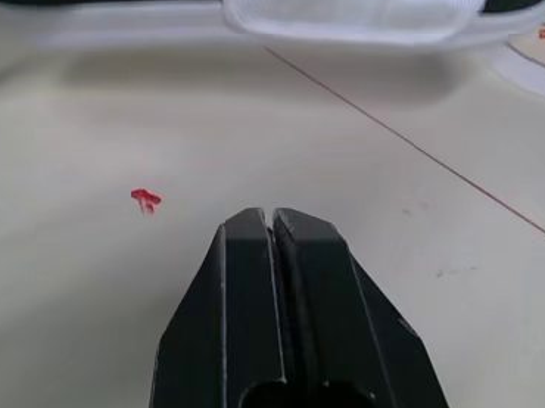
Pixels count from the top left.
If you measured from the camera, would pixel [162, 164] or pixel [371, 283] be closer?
pixel [371, 283]

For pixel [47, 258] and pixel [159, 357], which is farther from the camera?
pixel [47, 258]

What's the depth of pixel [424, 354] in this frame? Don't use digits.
seven centimetres

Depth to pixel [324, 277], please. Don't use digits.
seven centimetres

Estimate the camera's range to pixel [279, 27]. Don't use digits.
twenty-one centimetres

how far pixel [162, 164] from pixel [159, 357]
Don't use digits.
nineteen centimetres

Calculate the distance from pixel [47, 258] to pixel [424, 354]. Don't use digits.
seventeen centimetres

